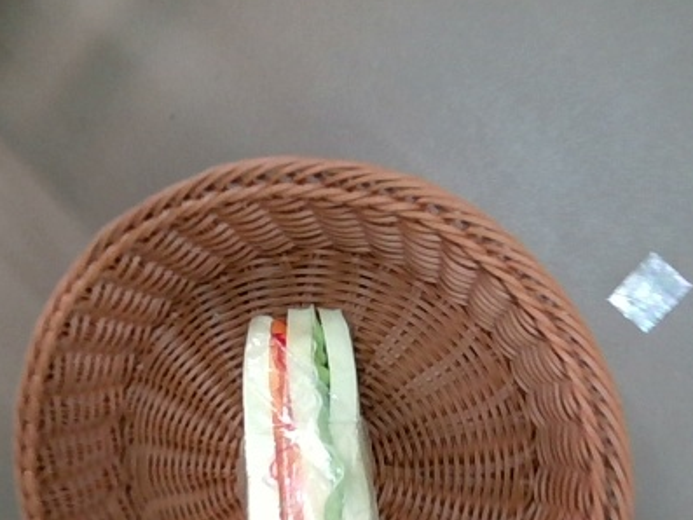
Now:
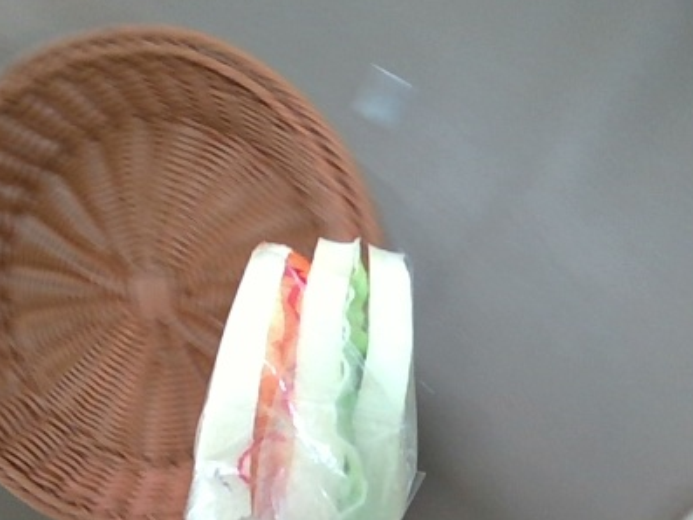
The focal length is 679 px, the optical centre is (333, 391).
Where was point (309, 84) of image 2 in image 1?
[561, 251]
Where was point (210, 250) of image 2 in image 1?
[387, 425]
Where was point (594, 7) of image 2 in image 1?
out of view
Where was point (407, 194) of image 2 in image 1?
[651, 416]
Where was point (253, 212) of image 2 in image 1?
[454, 396]
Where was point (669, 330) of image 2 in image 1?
out of view
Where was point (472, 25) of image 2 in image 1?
out of view
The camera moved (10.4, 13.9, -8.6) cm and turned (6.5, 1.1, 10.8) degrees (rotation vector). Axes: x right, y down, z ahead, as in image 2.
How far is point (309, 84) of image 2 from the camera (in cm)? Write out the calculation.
Same point in image 1: (561, 251)
Lens distortion: small
With the camera's turn undone = (561, 251) rotated by (-6.5, -1.1, -10.8) degrees = (520, 292)
Disparity in x = 520 − 309 = 211 px
Pixels from centre = 520 − 333 = 187 px
Depth = (focal length × move right − pixels from centre × move ahead) ÷ disparity = (679 × 10.4 − 187 × (-8.6)) ÷ 211 = (7061.6 − (-1608.2)) ÷ 211 = 8669.8 ÷ 211 = 41.1 cm
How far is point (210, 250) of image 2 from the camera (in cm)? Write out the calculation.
Same point in image 1: (387, 425)
Lens distortion: small
With the camera's turn undone = (387, 425) rotated by (-6.5, -1.1, -10.8) degrees = (387, 493)
Disparity in y = 493 − 250 = 243 px
Pixels from centre = 493 − 391 = 102 px
Depth = (focal length × move down − pixels from centre × move ahead) ÷ disparity = (679 × 13.9 − 102 × (-8.6)) ÷ 243 = (9438.1 − (-877.2)) ÷ 243 = 10315.3 ÷ 243 = 42.4 cm
